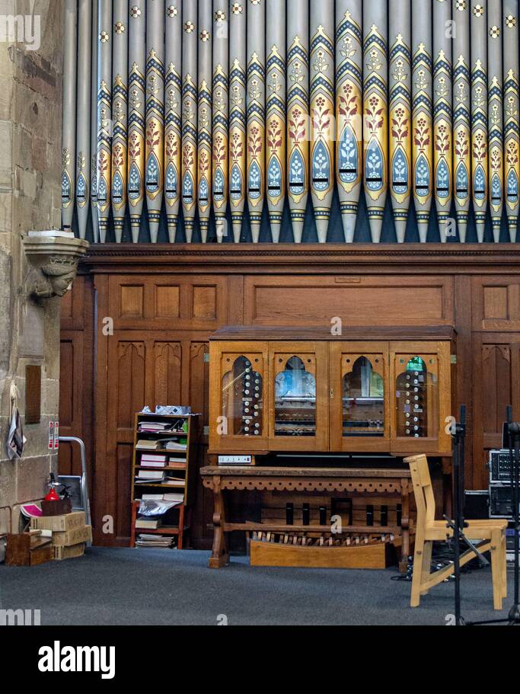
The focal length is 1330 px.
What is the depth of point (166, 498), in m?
11.219
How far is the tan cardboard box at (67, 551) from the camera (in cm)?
970.3
